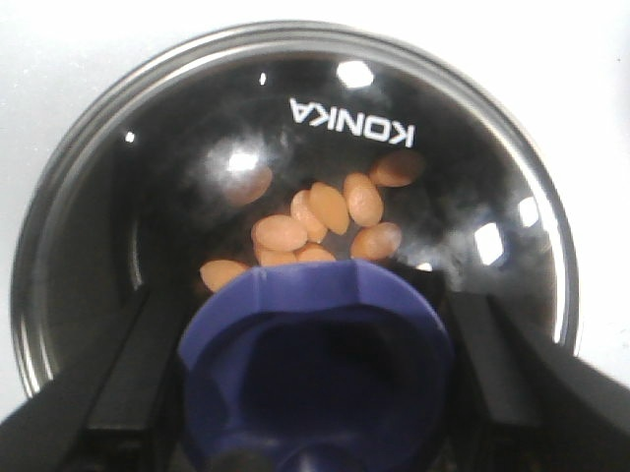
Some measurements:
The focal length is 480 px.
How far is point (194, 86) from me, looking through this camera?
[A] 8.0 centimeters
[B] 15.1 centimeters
B
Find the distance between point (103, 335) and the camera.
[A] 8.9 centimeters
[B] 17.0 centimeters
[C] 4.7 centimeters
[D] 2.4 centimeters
A
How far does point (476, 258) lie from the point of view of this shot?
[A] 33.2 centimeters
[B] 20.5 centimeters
B
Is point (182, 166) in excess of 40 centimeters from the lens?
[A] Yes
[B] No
B
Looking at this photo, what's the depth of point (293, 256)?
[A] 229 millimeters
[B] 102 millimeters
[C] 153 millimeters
A
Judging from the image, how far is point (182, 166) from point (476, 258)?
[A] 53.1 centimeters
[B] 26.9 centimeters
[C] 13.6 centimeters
C
